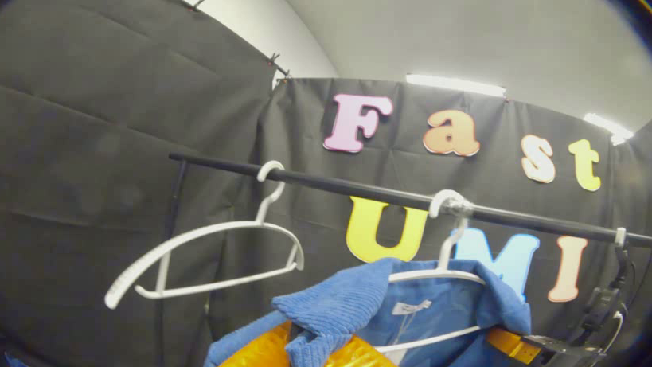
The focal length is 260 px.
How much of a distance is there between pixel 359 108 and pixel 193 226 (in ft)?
3.20

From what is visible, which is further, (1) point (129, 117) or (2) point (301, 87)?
(2) point (301, 87)

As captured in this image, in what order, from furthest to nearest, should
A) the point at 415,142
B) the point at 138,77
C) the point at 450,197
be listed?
the point at 415,142 → the point at 138,77 → the point at 450,197

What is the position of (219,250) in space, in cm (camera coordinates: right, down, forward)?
(-49.9, 36.1, 108.6)

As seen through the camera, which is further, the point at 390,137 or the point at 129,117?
the point at 390,137

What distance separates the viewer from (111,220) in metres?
0.65

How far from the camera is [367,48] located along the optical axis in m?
2.26

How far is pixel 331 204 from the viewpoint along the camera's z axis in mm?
1061

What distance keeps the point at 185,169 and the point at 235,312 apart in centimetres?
94.1

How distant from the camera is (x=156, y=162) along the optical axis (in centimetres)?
81.4

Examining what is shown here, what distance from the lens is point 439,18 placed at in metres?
1.53

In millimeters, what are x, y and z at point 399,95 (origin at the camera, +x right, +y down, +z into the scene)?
(363, -479, 1133)

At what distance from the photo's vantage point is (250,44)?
117.1 centimetres

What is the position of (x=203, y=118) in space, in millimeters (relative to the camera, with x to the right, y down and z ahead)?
(-534, -332, 993)

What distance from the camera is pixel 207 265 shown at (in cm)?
102.6

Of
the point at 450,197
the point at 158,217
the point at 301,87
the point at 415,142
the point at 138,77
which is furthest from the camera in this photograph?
the point at 301,87

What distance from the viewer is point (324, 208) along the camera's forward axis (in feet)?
3.49

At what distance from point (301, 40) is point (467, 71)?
1.70m

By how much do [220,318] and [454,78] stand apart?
311.9cm

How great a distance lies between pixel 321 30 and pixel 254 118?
1.66 metres

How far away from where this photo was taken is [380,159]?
108.8 cm

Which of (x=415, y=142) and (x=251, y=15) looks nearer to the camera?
(x=415, y=142)

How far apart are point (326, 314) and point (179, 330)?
1.25 metres
